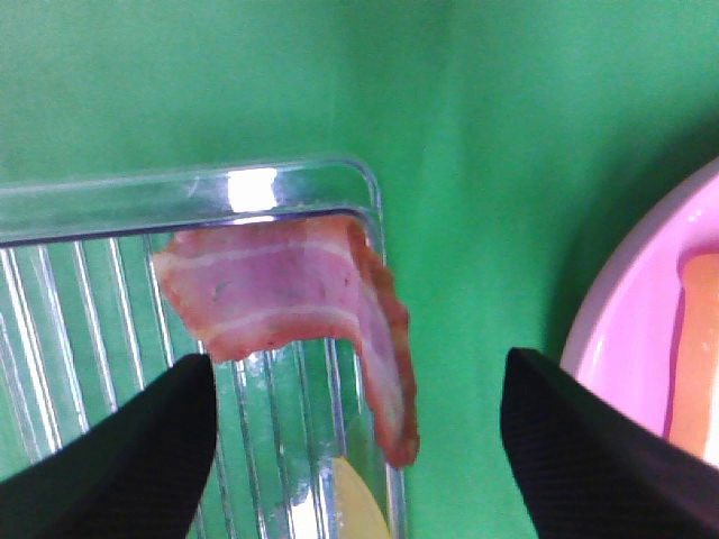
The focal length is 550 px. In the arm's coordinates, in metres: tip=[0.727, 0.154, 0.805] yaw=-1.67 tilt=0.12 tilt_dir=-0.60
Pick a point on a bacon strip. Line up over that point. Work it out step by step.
Bacon strip: at (253, 286)
Going straight down, the gripper lands at: (343, 296)
Gap right in the image ≈ -0.029 m
Gap up in the image ≈ 0.001 m
Image right, in the arm's axes = (cos(yaw), sin(yaw)) = (cos(-1.67), sin(-1.67)) = (-0.099, -0.995)
Image up, in the arm's axes = (-sin(yaw), cos(yaw)) = (0.995, -0.099)
Move = gap right · image right + gap up · image up = -0.029 · (-0.099, -0.995) + 0.001 · (0.995, -0.099) = (0.004, 0.029) m
Target = tip + move = (0.727, 0.154) + (0.004, 0.029) = (0.731, 0.183) m
Length of the move = √(0.004² + 0.029²) = 0.029 m
Lined up already (within 0.02 m)? 0.029 ≥ 0.02, so no
